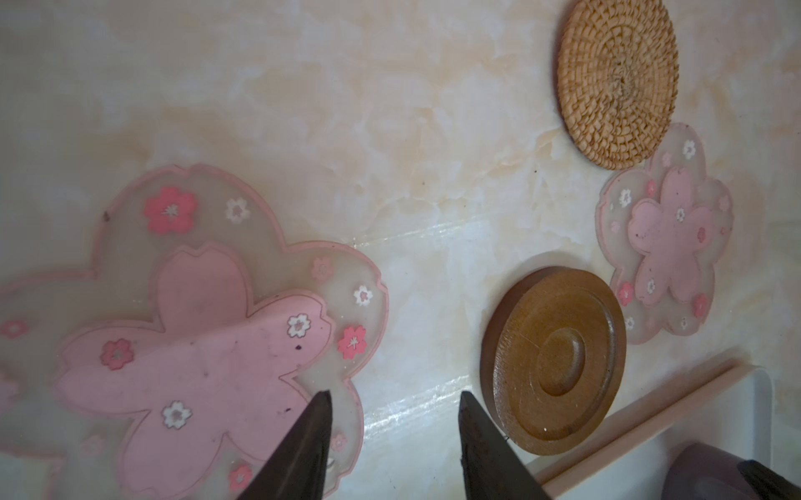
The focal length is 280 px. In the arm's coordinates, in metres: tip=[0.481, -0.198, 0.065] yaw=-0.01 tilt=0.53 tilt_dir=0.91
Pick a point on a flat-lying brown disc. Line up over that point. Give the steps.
Flat-lying brown disc: pixel (555, 339)
Going straight down, the gripper lands at: (364, 348)
Offset right in the picture ≈ 0.120 m
Offset up in the picture ≈ -0.009 m (measured parallel to the ground, though from here the point appears above the landing spot)
Picture right, in the arm's axes = (cos(yaw), sin(yaw)) = (cos(-0.01), sin(-0.01)) = (1.000, -0.010)
Picture up, in the arm's axes = (-sin(yaw), cos(yaw)) = (0.010, 1.000)
Move = offset right × picture right + offset up × picture up = 0.120 × (1.000, -0.010) + (-0.009) × (0.010, 1.000) = (0.120, -0.010) m
New position = tip + move = (0.481, -0.198) + (0.120, -0.010) = (0.601, -0.208) m
Length of the move = √(0.120² + (-0.010)²) = 0.120 m
Lined up before moving (within 0.02 m)? 0.120 ≥ 0.02, so no
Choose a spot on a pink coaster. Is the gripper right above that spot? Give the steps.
Pink coaster: pixel (663, 216)
Going straight down, the gripper lands at: (364, 348)
Offset right in the picture ≈ 0.226 m
Offset up in the picture ≈ 0.064 m
Picture right, in the arm's axes = (cos(yaw), sin(yaw)) = (cos(-0.01), sin(-0.01)) = (1.000, -0.010)
Picture up, in the arm's axes = (-sin(yaw), cos(yaw)) = (0.010, 1.000)
Move = offset right × picture right + offset up × picture up = 0.226 × (1.000, -0.010) + 0.064 × (0.010, 1.000) = (0.227, 0.062) m
New position = tip + move = (0.481, -0.198) + (0.227, 0.062) = (0.708, -0.136) m
Length of the move = √(0.227² + 0.062²) = 0.235 m
Lined up (within 0.02 m)? 0.235 ≥ 0.02, so no
